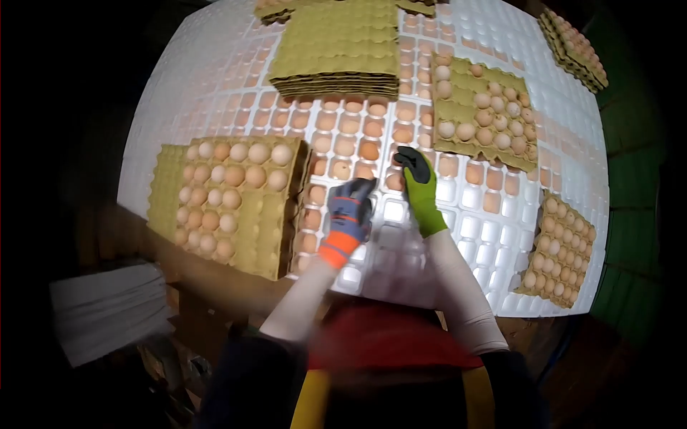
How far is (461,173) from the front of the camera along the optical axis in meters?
0.435

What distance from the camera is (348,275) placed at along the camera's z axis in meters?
0.538

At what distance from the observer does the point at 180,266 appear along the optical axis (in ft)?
5.002

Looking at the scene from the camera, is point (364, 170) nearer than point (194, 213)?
No

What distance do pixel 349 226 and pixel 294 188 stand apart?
0.135 meters

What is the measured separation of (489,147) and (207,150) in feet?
2.043

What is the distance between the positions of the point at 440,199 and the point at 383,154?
16.2cm

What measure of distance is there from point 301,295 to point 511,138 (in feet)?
1.874

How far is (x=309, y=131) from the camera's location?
0.499 m

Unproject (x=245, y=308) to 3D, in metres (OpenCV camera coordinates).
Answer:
(-0.583, 0.582, 1.189)

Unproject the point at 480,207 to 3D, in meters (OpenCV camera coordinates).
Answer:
(0.328, -0.015, 0.433)

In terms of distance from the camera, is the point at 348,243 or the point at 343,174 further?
the point at 343,174

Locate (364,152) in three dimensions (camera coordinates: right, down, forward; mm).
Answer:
(63, -149, 512)

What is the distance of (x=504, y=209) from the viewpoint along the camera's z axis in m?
0.419

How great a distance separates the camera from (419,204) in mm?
380

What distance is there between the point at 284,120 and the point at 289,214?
27.5cm

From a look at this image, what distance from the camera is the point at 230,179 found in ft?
1.294

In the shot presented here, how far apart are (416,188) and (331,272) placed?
216 mm

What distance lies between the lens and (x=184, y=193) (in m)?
0.414

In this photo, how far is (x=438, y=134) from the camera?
0.414m
